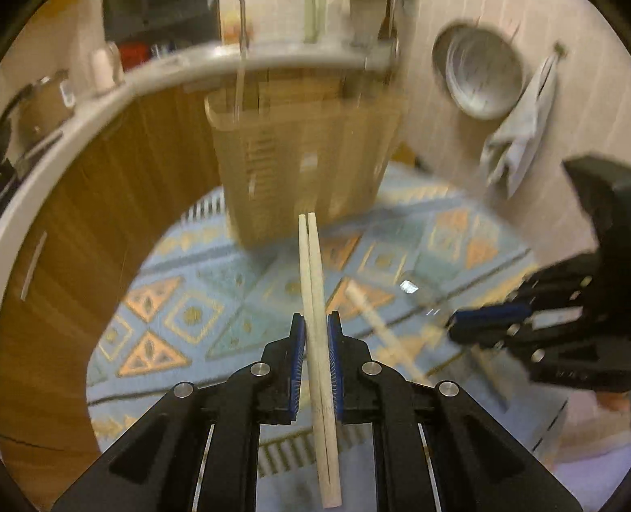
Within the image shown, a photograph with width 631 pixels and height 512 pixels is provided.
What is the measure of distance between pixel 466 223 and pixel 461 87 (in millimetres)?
506

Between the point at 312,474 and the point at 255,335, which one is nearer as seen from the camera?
the point at 312,474

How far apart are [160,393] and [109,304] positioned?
49.1cm

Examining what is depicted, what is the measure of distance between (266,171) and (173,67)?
898 mm

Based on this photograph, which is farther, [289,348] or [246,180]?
[246,180]

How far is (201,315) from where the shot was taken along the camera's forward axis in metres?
0.21

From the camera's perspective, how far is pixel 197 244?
26.3 cm

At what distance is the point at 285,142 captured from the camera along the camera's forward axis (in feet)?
0.60

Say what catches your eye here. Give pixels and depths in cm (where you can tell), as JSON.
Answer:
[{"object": "white counter", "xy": [114, 88]}, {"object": "beige slotted utensil basket", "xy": [301, 161], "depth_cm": 20.7}]

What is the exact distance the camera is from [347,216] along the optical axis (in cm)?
30.6

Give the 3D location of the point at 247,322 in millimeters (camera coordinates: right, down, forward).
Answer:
(-62, 61, 217)

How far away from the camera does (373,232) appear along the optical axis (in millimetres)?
298

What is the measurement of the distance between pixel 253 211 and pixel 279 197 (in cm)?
2.9

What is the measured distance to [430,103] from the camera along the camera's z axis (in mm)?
693

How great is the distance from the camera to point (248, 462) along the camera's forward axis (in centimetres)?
4.3

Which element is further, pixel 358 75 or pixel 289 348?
pixel 358 75

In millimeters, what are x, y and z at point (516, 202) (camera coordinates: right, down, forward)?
(525, -144, 486)

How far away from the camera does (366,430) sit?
16.7 centimetres
